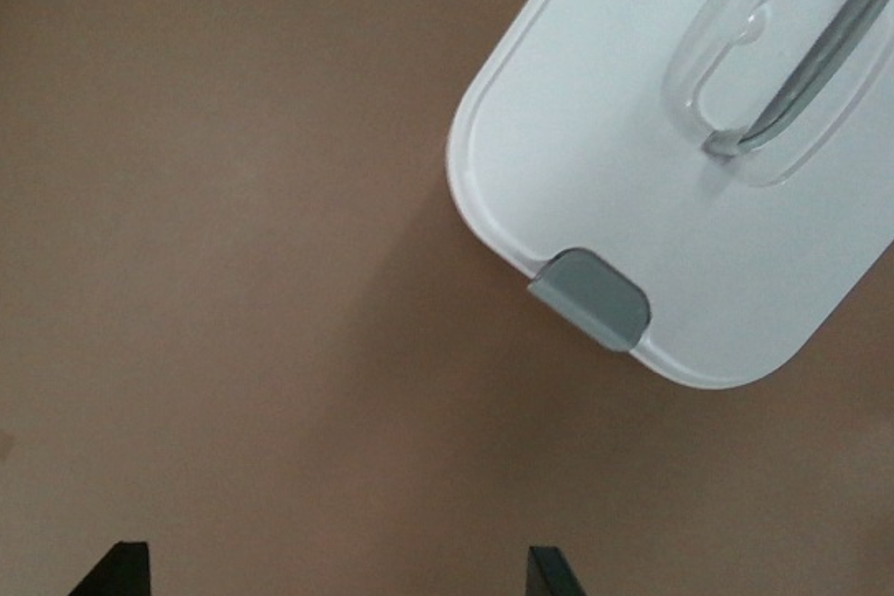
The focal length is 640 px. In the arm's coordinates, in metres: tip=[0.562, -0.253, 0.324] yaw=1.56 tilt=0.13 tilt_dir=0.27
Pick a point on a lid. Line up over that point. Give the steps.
Lid: pixel (678, 146)
Going straight down, the gripper lands at: (351, 316)
Offset right in the image: about 0.173 m
Offset up in the image: about 0.111 m
Image right, in the arm's axes = (cos(yaw), sin(yaw)) = (cos(1.56), sin(1.56)) = (0.011, 1.000)
Image up, in the arm's axes = (-sin(yaw), cos(yaw)) = (-1.000, 0.011)
Move = offset right * image right + offset up * image up = 0.173 * (0.011, 1.000) + 0.111 * (-1.000, 0.011) = (-0.109, 0.174) m
Goal = tip + move = (0.562, -0.253) + (-0.109, 0.174) = (0.453, -0.079) m
Distance to move = sqrt((-0.109)^2 + 0.174^2) = 0.205 m
Lined up before moving (within 0.02 m)? 0.205 >= 0.02, so no
